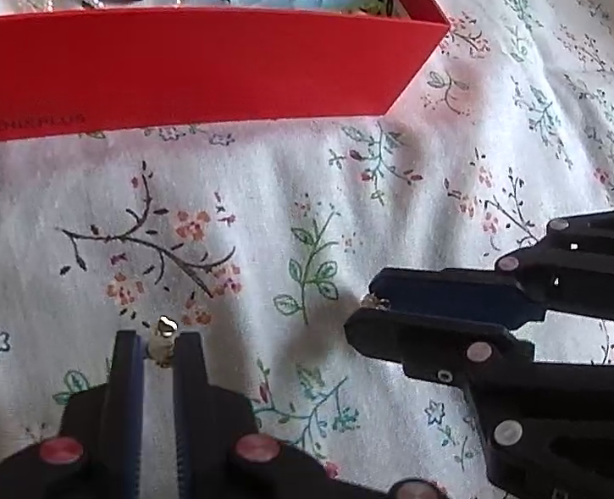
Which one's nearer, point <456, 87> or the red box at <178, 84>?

red box at <178, 84>

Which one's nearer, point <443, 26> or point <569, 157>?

point <443, 26>

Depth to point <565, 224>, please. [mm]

168

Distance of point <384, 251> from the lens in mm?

195

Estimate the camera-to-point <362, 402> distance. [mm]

170

